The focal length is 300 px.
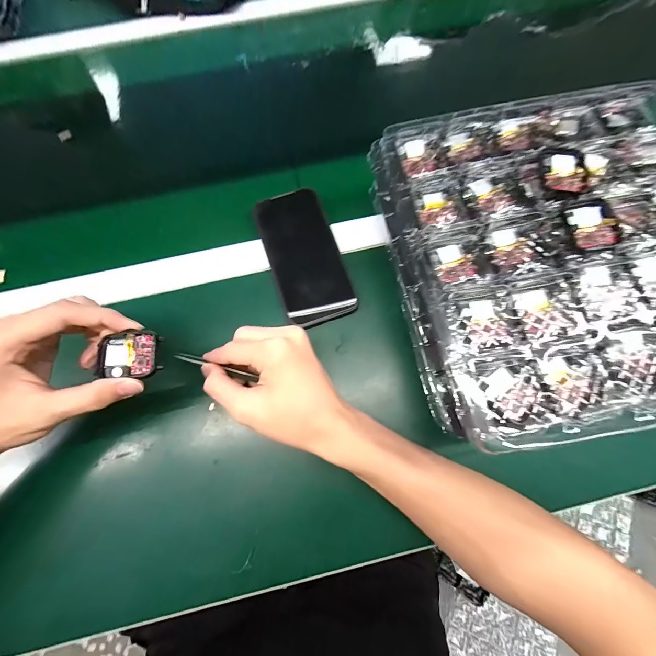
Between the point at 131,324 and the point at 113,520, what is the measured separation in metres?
0.212

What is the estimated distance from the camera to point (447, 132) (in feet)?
0.924

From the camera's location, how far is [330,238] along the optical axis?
34.1cm

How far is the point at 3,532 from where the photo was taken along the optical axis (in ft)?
0.941

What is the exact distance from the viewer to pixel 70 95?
0.605m

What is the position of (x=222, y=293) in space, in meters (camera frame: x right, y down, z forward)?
(-0.122, -0.040, 0.348)

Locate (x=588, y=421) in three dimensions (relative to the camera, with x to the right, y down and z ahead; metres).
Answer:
(0.175, 0.063, 0.202)

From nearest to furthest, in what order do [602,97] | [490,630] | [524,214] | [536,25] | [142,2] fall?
[524,214] < [602,97] < [142,2] < [536,25] < [490,630]

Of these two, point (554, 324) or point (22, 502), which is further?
point (22, 502)

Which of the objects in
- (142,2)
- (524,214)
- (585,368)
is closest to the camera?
(585,368)

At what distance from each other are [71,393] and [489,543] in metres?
0.316

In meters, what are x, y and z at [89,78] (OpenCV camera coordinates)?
(-0.479, -0.502, 0.604)

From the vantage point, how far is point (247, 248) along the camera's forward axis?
36.3cm

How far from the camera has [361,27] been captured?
1.843 ft

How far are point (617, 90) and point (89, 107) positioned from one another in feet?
2.954

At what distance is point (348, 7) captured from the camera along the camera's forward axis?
528 mm

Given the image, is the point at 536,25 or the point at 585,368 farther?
the point at 536,25

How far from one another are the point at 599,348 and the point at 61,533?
49.9 cm

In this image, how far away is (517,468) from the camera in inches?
10.75

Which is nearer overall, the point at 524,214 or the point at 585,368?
the point at 585,368

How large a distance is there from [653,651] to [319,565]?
0.239 metres

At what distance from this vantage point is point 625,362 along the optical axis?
21.7 cm

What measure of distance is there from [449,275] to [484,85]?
0.778 m
